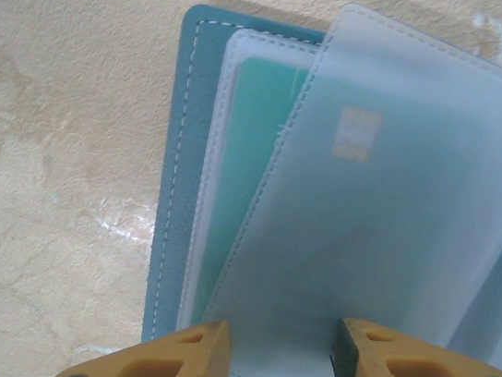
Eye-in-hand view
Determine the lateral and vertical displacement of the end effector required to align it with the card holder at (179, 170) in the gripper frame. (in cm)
2.7 centimetres to the left and 3.9 centimetres up.
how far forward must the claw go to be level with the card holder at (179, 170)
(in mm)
16 millimetres.
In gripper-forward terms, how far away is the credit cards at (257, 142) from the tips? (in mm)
10 millimetres.
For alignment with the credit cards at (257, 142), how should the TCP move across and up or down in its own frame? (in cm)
0.6 centimetres to the left and 4.8 centimetres up.
